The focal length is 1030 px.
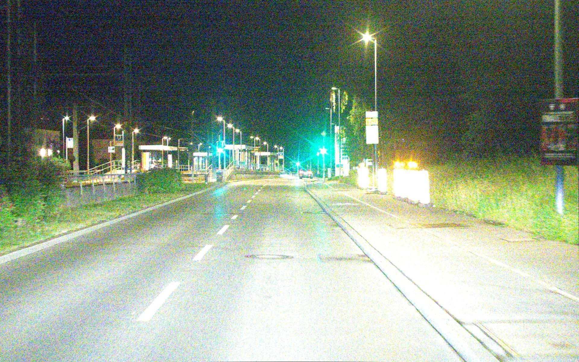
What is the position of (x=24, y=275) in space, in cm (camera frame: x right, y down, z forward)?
(-350, 130, 1375)

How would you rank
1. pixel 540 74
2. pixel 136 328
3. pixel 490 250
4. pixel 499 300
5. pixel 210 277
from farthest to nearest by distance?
1. pixel 540 74
2. pixel 490 250
3. pixel 210 277
4. pixel 499 300
5. pixel 136 328

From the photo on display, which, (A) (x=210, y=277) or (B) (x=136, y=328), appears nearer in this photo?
(B) (x=136, y=328)

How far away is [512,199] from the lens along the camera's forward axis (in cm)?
2556

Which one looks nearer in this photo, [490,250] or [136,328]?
[136,328]

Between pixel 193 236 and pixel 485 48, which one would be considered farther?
pixel 485 48

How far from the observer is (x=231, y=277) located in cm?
1382

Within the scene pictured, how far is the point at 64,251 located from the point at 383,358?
10122 millimetres

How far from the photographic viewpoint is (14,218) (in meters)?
18.8

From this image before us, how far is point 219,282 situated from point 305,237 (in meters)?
8.09

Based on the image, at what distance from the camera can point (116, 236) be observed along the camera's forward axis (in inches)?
808

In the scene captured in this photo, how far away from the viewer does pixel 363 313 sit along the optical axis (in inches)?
417

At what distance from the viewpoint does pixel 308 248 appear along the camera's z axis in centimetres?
1873

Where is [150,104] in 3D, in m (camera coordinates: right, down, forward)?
(-5.74, -3.03, 43.29)

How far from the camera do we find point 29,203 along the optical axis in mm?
20500

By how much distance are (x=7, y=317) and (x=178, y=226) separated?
45.5 feet

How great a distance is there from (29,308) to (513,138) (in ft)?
159

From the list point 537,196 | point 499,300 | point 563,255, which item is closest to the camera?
point 499,300

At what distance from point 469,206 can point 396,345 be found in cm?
2014

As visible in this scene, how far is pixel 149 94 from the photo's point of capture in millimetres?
43243

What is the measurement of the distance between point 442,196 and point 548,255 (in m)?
19.6

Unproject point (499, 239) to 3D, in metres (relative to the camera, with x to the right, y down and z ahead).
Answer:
(3.88, 1.13, 18.93)

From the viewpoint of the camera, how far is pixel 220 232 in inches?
878
